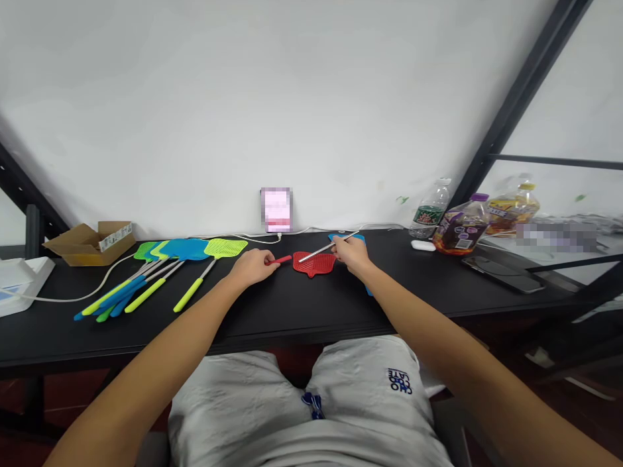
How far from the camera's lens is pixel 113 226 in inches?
21.38

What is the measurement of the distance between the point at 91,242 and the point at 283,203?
52.5 centimetres

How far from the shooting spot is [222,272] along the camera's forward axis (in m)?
0.471

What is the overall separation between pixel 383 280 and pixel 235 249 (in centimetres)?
38.8

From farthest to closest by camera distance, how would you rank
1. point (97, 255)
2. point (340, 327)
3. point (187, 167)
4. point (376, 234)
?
point (376, 234)
point (187, 167)
point (97, 255)
point (340, 327)

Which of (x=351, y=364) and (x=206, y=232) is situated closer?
(x=351, y=364)

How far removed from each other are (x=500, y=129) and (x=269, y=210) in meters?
0.644

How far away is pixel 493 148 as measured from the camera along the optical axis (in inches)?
23.77

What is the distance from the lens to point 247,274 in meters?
0.383

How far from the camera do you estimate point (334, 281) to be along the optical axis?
1.512 ft

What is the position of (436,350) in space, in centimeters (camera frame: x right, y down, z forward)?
(16.1, 20.1, 28.9)

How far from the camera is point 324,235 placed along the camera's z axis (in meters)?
0.717

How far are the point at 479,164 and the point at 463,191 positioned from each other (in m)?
0.104

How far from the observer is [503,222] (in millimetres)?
687

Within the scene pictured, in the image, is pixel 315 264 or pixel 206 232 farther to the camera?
pixel 206 232

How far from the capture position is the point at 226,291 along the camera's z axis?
0.337 m

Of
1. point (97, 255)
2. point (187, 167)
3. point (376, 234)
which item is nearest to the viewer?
point (97, 255)

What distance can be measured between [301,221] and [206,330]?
0.462 meters

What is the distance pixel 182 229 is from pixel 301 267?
40.6cm

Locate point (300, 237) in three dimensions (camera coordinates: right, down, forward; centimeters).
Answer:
(-3.5, 1.7, 67.7)

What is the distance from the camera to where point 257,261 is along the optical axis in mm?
413

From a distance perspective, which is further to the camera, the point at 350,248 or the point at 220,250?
the point at 220,250

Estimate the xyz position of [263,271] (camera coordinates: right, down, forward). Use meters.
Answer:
(-0.096, 0.100, 0.412)
